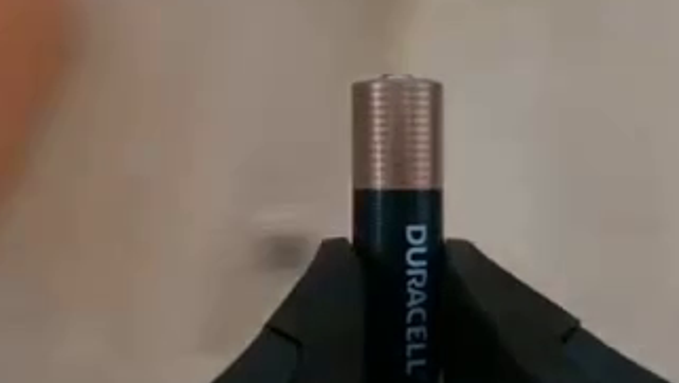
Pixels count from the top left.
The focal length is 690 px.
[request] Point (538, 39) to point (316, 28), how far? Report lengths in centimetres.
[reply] That's roughly 7.8 cm.
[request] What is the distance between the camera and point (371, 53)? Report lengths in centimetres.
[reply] Approximately 23.7 cm.
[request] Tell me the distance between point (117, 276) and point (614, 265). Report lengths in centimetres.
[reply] It comes to 15.3 cm.
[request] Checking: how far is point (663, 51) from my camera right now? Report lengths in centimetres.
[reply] I'd estimate 23.5 cm.
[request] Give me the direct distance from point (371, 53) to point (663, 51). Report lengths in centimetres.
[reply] It's about 10.1 cm.
